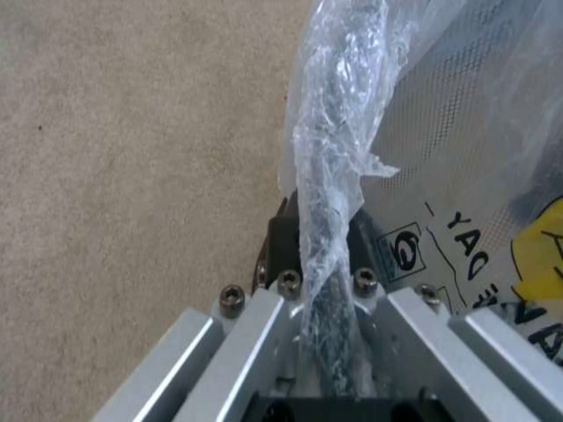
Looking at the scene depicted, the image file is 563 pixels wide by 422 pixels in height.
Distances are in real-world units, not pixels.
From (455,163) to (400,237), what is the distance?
67mm

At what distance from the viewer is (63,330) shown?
0.301m

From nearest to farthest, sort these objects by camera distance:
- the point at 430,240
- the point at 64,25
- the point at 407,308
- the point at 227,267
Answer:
the point at 407,308 < the point at 430,240 < the point at 227,267 < the point at 64,25

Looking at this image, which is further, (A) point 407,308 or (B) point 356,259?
(B) point 356,259

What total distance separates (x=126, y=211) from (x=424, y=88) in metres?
0.331

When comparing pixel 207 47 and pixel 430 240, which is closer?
pixel 430 240

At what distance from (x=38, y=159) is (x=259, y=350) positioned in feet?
1.358

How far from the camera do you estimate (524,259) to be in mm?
206

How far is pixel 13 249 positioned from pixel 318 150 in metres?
0.385

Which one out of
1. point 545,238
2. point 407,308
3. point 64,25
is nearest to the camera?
point 407,308

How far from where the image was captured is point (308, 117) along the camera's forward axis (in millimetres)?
102

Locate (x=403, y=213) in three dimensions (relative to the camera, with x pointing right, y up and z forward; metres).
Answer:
(0.107, 0.000, 0.253)

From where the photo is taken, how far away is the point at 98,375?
295mm

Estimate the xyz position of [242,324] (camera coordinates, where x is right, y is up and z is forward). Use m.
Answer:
(-0.011, -0.023, 0.079)

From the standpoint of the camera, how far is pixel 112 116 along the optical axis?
383mm

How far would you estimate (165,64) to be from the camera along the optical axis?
42.5 cm

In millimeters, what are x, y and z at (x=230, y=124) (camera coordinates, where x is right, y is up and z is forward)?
(-73, 97, 413)

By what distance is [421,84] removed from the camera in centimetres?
19.4

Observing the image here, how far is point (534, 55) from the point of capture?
17.0cm

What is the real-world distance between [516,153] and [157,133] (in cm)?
38.4

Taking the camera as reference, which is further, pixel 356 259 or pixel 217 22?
pixel 217 22

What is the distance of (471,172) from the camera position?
0.214m

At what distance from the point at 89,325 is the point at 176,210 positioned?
0.430ft
